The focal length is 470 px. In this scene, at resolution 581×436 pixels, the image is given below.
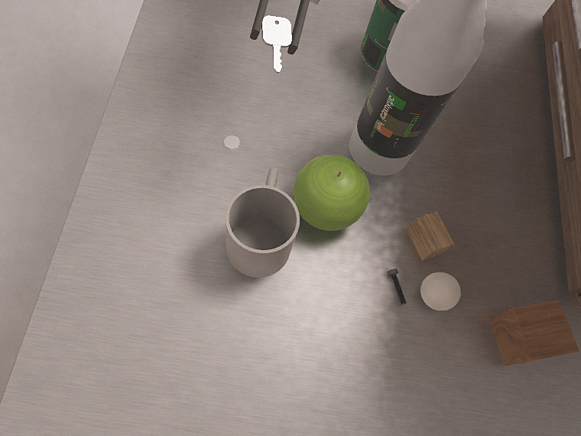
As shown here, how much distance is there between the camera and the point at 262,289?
0.49 m

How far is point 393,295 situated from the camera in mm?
503

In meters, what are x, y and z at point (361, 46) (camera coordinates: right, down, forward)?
(0.096, -0.229, 0.627)

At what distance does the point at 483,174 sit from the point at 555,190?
92mm

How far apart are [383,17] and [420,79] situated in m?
0.18

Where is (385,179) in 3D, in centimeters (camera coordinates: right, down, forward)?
(11.4, -4.6, 56.1)

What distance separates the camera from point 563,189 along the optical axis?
0.56 meters

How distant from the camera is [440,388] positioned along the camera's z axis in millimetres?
470

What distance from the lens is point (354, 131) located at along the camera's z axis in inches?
21.70

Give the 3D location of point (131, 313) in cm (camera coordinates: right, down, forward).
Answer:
(-15.8, 9.5, 46.4)

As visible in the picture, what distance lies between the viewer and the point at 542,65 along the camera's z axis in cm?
66.6

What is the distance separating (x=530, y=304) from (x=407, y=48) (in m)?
0.31

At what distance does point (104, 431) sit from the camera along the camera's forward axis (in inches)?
16.54

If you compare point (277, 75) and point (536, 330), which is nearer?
point (536, 330)

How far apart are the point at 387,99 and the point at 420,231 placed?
14.7cm

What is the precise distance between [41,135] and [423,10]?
1.44 m

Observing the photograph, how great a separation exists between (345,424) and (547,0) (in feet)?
2.26

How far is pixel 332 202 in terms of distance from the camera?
0.46 metres

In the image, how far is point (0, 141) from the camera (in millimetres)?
1466
